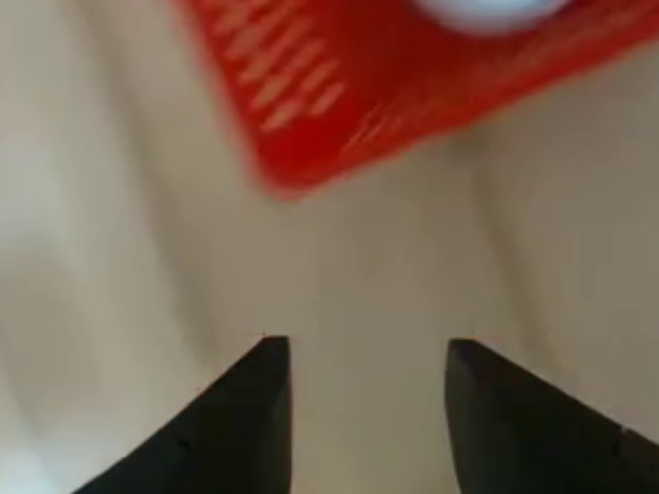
Prompt: Which is the more distant of the spot at x=494, y=449 and the spot at x=172, y=42?
A: the spot at x=172, y=42
B: the spot at x=494, y=449
Response: A

Prompt: how far is the spot at x=172, y=42 from the spot at x=35, y=277 in real life
A: 17.2 cm
B: 12.2 cm
C: 8.7 cm
Response: B

Prompt: Would you say the spot at x=61, y=107 lies more than 40 cm from where the camera is?
A: No
B: Yes
Response: A

Prompt: The spot at x=185, y=131 — depth?
A: 26.2 cm
B: 15.7 cm
C: 43.9 cm
D: 9.3 cm
Response: A

